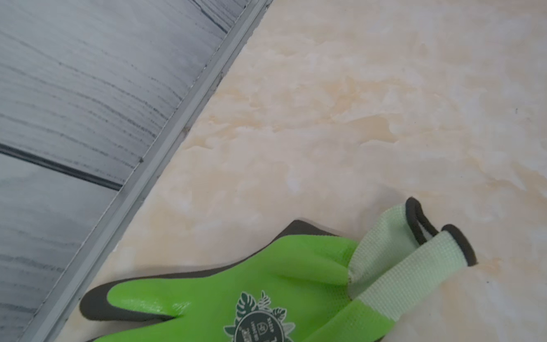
| the surface at column 452, row 156 camera depth | 0.205 metres. |
| the green glove at pixel column 251, row 303–the surface at column 452, row 156 distance | 0.172 metres. |
| depth at the green glove at pixel column 251, row 303 | 0.153 metres. |
| the surface at column 483, row 33-the surface at column 234, row 216 closer to camera | The surface at column 234, row 216. |
| the surface at column 3, row 341 to the surface at column 234, row 216 dist | 0.181 metres. |
| depth diff the surface at column 436, row 36 - the surface at column 3, row 341 | 0.094 metres. |
| further back: the surface at column 349, row 266 or the surface at column 194, row 67 | The surface at column 194, row 67. |
